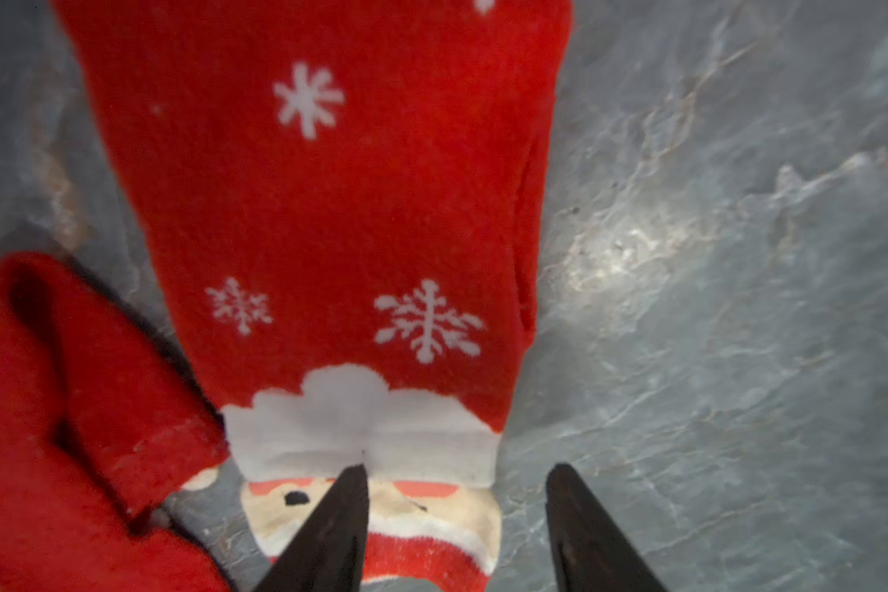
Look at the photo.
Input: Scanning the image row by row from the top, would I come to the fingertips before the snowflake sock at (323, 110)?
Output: No.
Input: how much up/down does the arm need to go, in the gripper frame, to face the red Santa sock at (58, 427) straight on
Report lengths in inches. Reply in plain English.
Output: I'd say 0.4 inches up.
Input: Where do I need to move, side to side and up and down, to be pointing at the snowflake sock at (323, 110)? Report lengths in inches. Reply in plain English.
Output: That's 0.9 inches left and 3.2 inches up.
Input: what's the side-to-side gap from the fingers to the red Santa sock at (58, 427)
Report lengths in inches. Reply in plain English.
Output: Maybe 4.0 inches left.
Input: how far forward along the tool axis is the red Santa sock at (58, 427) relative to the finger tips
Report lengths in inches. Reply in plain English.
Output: 0.3 inches forward.
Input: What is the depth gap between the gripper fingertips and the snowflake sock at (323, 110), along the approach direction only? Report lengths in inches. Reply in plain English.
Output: 0.3 inches in the pointing direction.
